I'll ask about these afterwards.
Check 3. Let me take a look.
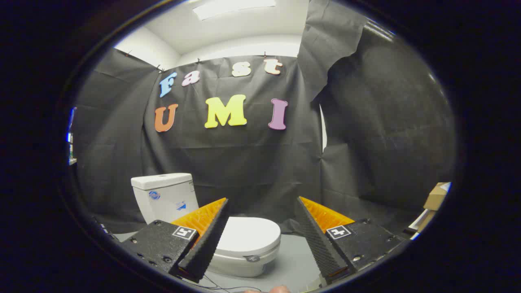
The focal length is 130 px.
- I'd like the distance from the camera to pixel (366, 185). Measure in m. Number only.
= 0.497
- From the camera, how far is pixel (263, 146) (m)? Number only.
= 1.187
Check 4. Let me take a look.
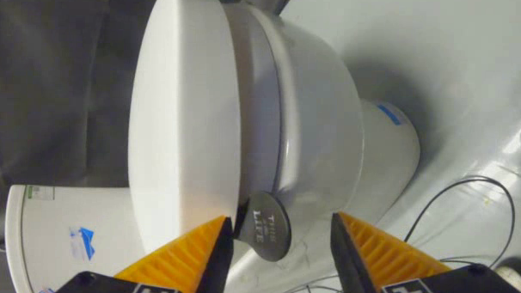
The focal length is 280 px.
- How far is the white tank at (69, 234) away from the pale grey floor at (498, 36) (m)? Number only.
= 0.900
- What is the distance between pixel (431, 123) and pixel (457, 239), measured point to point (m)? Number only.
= 0.263
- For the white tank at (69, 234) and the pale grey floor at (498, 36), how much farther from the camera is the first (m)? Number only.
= 0.109
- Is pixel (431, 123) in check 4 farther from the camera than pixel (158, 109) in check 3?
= no
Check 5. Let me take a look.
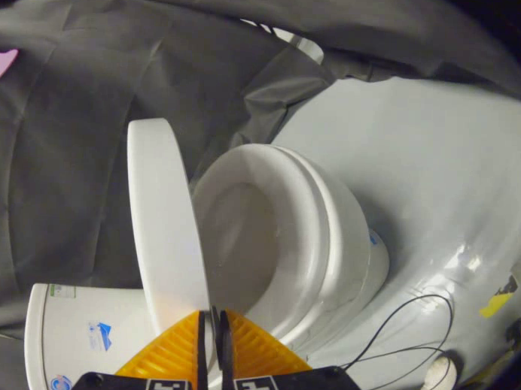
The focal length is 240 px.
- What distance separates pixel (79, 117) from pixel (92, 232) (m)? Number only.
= 0.567
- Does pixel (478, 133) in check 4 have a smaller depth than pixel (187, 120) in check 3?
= yes
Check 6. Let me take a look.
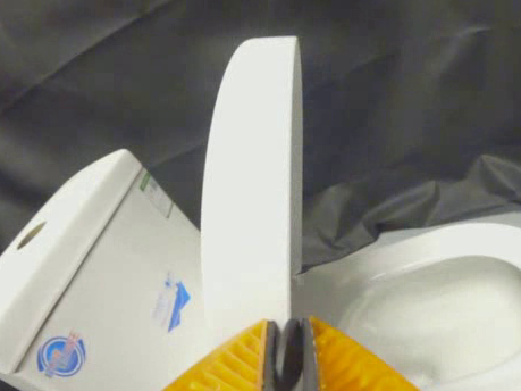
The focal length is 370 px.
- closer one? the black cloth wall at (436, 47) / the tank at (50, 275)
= tank
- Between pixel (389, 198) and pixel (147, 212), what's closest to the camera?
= pixel (147, 212)
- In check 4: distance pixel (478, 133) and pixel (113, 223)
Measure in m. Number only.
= 0.703
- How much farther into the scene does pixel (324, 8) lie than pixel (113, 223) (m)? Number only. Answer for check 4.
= 0.221
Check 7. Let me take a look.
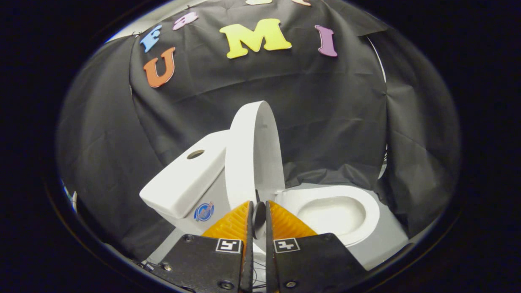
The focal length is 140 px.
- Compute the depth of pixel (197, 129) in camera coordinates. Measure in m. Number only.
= 0.942
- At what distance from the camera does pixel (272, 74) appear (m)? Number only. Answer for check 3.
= 1.145
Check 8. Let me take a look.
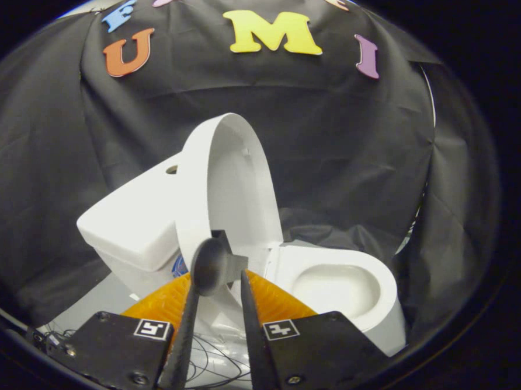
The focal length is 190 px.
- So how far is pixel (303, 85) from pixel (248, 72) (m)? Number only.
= 0.262
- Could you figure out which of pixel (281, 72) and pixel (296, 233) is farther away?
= pixel (296, 233)
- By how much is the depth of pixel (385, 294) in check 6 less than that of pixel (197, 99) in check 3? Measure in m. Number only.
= 0.641
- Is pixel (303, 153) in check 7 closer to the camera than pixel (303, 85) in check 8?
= no
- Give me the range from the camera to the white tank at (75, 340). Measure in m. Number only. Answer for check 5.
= 0.288
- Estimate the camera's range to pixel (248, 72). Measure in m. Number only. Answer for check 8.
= 0.681
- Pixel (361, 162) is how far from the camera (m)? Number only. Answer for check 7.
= 0.946
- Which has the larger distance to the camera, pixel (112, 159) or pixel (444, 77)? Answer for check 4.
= pixel (112, 159)
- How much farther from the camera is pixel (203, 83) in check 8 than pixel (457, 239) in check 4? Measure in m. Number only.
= 0.324
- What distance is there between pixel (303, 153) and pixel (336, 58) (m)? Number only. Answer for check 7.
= 0.932
